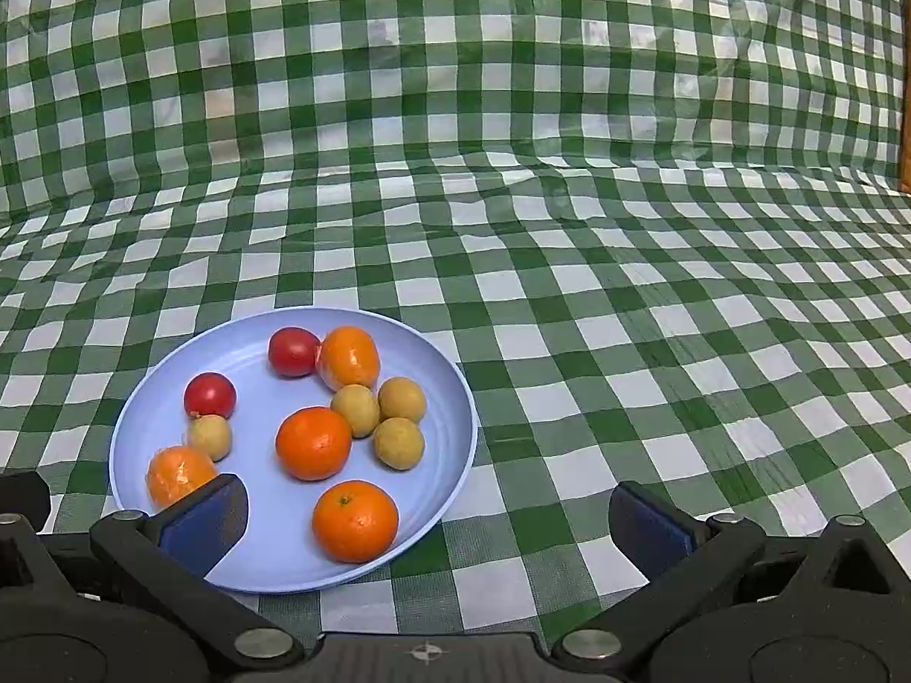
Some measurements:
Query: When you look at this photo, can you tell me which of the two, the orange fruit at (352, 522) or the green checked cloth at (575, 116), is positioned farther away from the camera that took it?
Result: green checked cloth
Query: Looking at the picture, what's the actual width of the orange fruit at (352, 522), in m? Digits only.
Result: 0.037
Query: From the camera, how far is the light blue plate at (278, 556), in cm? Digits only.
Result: 24.8
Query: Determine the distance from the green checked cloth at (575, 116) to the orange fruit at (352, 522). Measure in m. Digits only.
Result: 0.556
